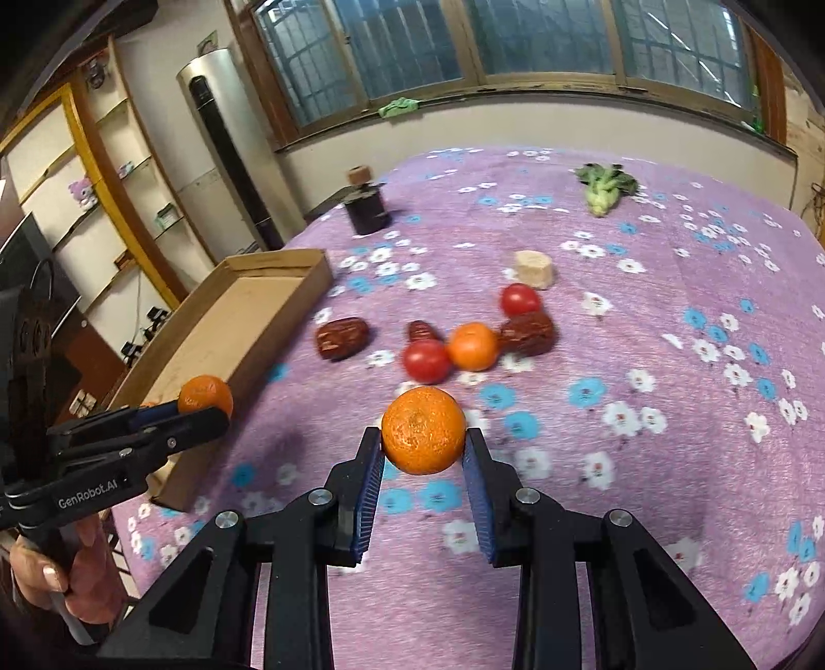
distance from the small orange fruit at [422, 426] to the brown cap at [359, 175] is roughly 37.7 centimetres
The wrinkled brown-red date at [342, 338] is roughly 3.1 centimetres across.
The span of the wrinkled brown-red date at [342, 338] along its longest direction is 4.4 centimetres.
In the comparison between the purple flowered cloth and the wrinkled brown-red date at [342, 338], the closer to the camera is the purple flowered cloth.
